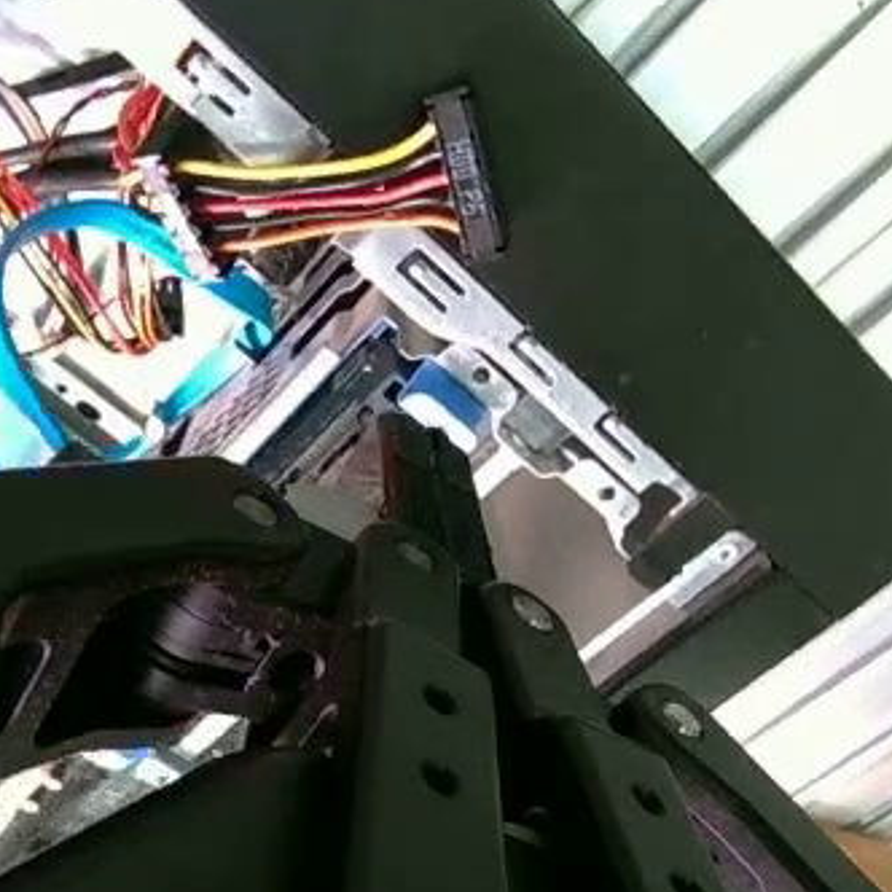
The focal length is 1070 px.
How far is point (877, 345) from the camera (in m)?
0.360
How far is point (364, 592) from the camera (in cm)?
11.2
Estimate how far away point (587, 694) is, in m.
0.119
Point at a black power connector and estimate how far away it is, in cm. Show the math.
Location: (455, 159)
Endpoints: (444, 91), (488, 258)
Apparent size = √((488 - 444)² + (258 - 91)²) = 173 px
Real size ≈ 2.4 cm
Distance = focal length × real size / apparent size = 1070 × 2.4 / 173 = 14.8 cm
